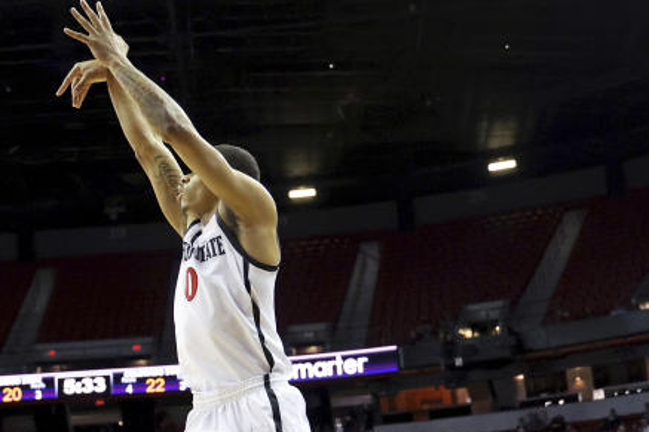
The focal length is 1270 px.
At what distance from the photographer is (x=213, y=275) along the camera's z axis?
431 centimetres

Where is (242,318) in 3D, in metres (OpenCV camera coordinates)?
(-0.27, 0.34, 4.24)

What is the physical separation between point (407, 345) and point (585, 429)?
4262 mm

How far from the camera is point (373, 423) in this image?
102 ft

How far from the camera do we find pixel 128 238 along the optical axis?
33514mm

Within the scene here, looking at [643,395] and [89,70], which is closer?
[89,70]

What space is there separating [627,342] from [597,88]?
5.65 meters

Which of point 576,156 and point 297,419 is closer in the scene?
point 297,419

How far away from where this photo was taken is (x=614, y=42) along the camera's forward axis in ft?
82.1

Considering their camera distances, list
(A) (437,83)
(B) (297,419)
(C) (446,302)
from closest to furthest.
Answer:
1. (B) (297,419)
2. (A) (437,83)
3. (C) (446,302)

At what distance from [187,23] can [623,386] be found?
15.1 metres

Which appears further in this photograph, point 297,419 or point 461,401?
point 461,401

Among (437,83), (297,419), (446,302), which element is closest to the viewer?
(297,419)

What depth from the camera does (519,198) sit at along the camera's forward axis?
32.9m

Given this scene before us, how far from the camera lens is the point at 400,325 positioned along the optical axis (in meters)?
30.4

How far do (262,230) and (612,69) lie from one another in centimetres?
2296

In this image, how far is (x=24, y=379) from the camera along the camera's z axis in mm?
27350

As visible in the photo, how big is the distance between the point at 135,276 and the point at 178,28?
11.5 metres

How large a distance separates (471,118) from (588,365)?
754 centimetres

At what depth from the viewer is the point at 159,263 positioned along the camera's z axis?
1280 inches

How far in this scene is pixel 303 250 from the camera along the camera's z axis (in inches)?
1305

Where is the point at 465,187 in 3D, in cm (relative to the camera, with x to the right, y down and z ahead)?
(356, -70, 3317)

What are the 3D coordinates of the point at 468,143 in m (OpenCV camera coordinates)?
(3.26, -1.64, 29.92)
